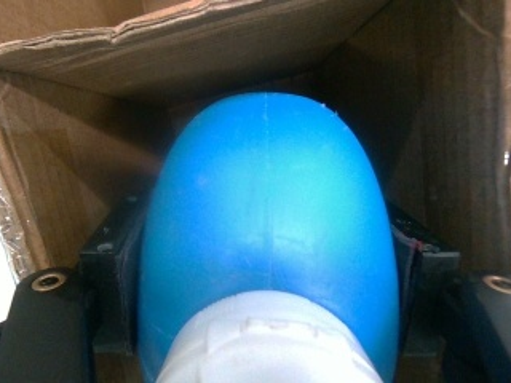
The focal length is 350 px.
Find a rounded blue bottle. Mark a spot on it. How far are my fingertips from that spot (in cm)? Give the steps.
Where the fingertips would meet: at (246, 215), depth: about 11.4 cm
Rounded blue bottle: at (267, 221), depth: about 6.8 cm
Forward = object depth - fingertip depth = 6.8 - 11.4 = -4.6 cm
Right of the fingertips: about 0.0 cm
Down from the fingertips: about -0.2 cm
Distance = sqrt(forward^2 + right^2 + down^2) = sqrt((-4.6)^2 + 0.0^2 + (-0.2)^2) = 4.6 cm
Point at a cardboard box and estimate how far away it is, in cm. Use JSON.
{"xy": [415, 53], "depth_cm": 9.1}
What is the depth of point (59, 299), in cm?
6.2
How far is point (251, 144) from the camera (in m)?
0.08
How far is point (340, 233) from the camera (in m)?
0.07
